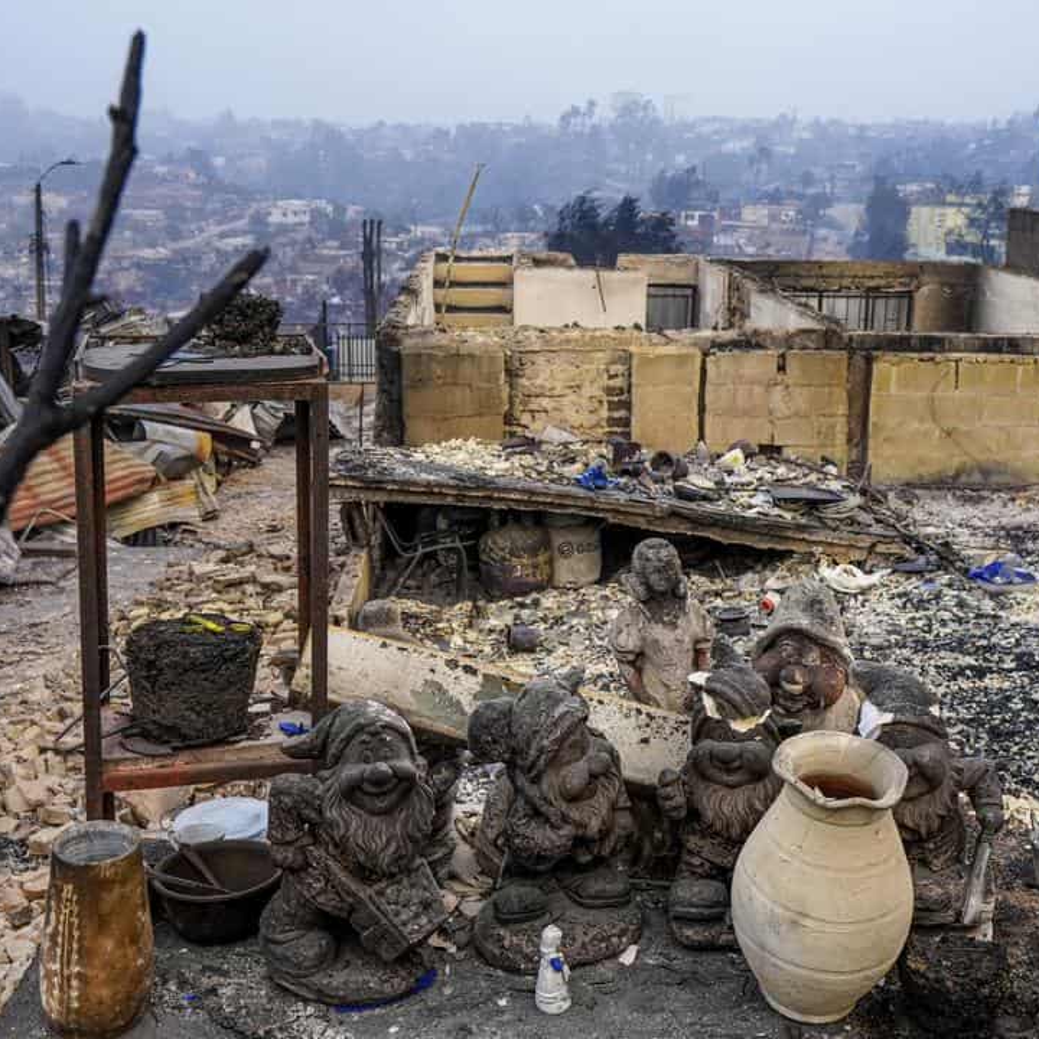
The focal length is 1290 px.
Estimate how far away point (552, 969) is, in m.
4.703
